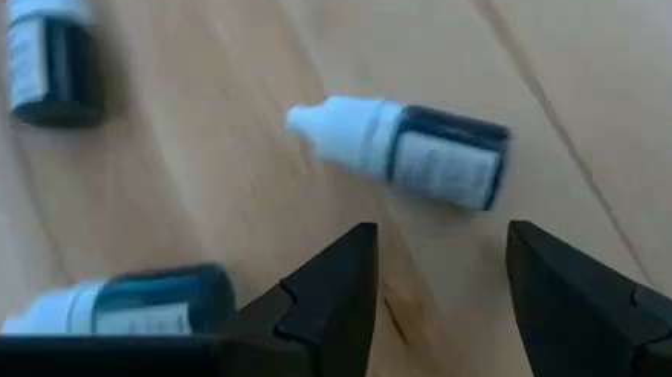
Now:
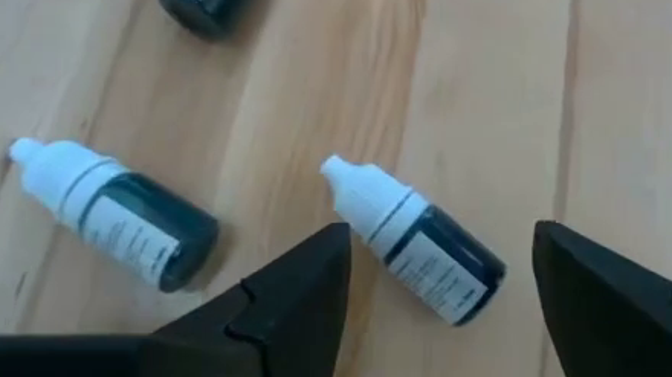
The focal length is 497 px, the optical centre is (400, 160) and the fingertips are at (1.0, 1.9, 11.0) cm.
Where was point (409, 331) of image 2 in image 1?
[439, 231]
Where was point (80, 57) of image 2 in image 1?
[4, 219]
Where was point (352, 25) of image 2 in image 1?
[201, 13]
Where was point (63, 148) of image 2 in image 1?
[41, 304]
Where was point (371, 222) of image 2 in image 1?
[354, 145]
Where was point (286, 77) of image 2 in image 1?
[182, 101]
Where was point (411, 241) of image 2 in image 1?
[403, 146]
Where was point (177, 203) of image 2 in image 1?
[170, 276]
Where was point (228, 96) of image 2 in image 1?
[148, 156]
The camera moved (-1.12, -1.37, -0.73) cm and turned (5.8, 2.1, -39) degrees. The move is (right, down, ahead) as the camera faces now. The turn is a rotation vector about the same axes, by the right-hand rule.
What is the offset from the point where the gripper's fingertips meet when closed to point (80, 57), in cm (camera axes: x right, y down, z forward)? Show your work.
In image 1: (4, 219)
Lens distortion: small
With the camera's turn undone = (4, 219) rotated by (-5.8, -2.1, 39) degrees = (15, -6)
Shift in x = 15 - 80 = -65 px
Pixels from centre = 15 - 400 = -385 px
Depth = (focal length * move right - pixels from centre * move ahead) / shift = (497 * (-1.12) - (-385) * (-0.73)) / (-65) = (-556.64 - 281.05) / (-65) = -837.69 / (-65) = 12.9 cm
Right of the camera = (x - centre x) * depth / focal length = (80 - 400) * 12.9 / 497 = -8.3 cm
Down from the camera = (y - centre y) * depth / focal length = (57 - 160) * 12.9 / 497 = -2.7 cm
From the fingertips = (right, down, depth) - fingertips = (-8.3, -2.7, 12.9) - (1.0, 1.9, 11.0) = (-9.3, -4.6, 1.9) cm
Between the fingers? no
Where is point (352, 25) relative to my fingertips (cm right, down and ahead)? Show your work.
In image 1: (201, 13)
Lens distortion: small
With the camera's turn undone = (201, 13) rotated by (-5.8, -2.1, 39) degrees = (307, -34)
Shift in y = -34 - 25 = -59 px
Pixels from centre = -34 - 160 = -194 px
Depth = (focal length * move down - pixels from centre * move ahead) / shift = (497 * (-1.37) - (-194) * (-0.73)) / (-59) = (-680.89 - 141.62) / (-59) = -822.51 / (-59) = 13.9 cm
Right of the camera = (x - centre x) * depth / focal length = (352 - 400) * 13.9 / 497 = -1.3 cm
Down from the camera = (y - centre y) * depth / focal length = (25 - 160) * 13.9 / 497 = -3.8 cm
From the fingertips = (right, down, depth) - fingertips = (-1.3, -3.8, 13.9) - (1.0, 1.9, 11.0) = (-2.3, -5.7, 2.9) cm
Between the fingers? no
